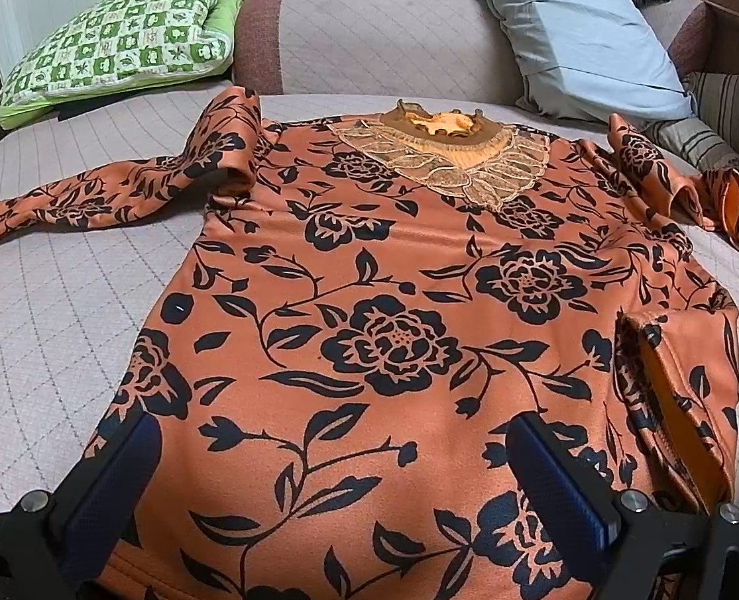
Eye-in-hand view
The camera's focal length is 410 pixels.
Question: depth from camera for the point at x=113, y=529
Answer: Roughly 0.068 metres.

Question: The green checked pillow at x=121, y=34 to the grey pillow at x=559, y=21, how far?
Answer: Roughly 0.775 metres.

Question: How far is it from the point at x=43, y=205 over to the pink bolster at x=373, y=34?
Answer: Roughly 0.609 metres.

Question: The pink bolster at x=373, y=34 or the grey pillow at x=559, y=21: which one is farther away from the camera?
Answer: The pink bolster.

